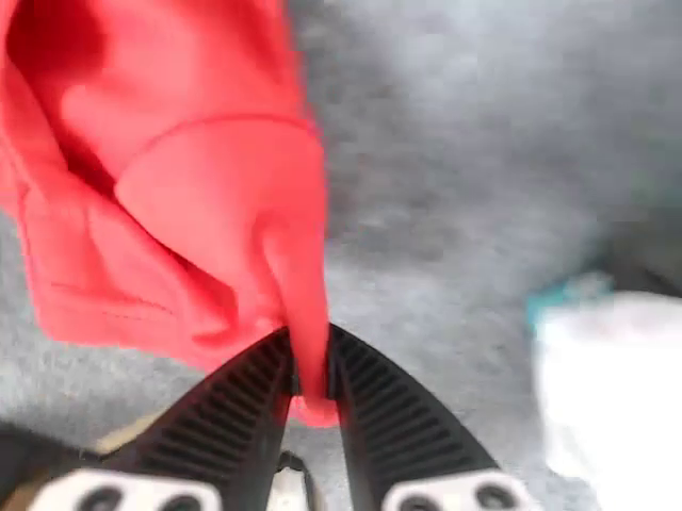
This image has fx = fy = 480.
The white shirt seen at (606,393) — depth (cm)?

Looks like 12 cm.

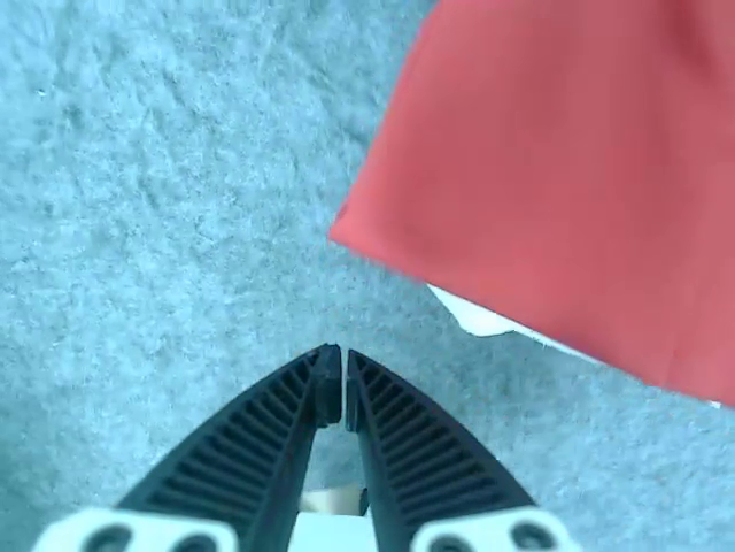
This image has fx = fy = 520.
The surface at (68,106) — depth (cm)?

Looks like 22 cm.

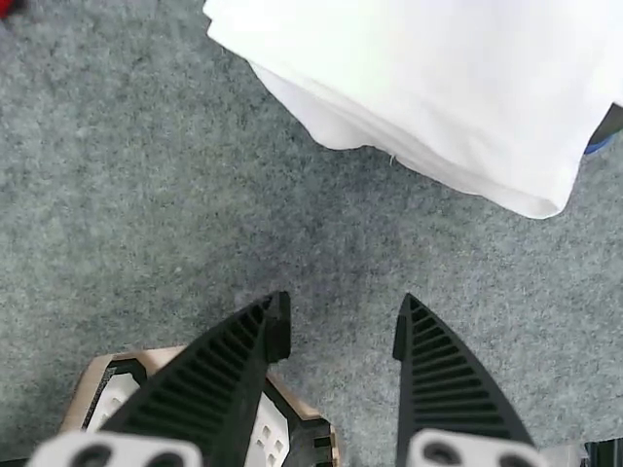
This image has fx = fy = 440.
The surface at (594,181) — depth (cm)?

Looks like 24 cm.

